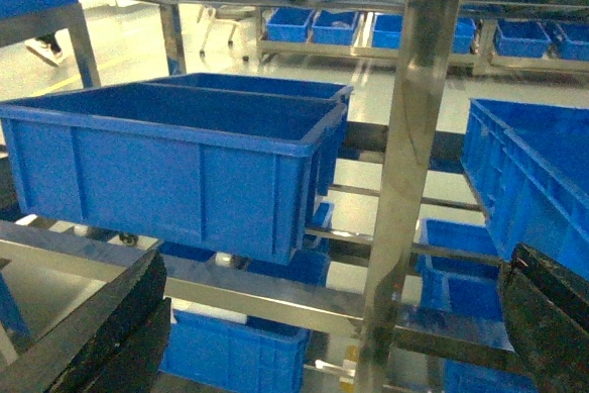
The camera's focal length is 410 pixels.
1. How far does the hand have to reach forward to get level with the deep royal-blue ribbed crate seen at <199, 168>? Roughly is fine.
The deep royal-blue ribbed crate seen at <199, 168>: 37 cm.
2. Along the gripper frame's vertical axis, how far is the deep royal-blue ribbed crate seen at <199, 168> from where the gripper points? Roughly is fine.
The gripper's vertical error to the deep royal-blue ribbed crate seen at <199, 168>, expressed in its own frame, is 19 cm down.
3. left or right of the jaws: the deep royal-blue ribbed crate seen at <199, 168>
It's left for the deep royal-blue ribbed crate seen at <199, 168>.
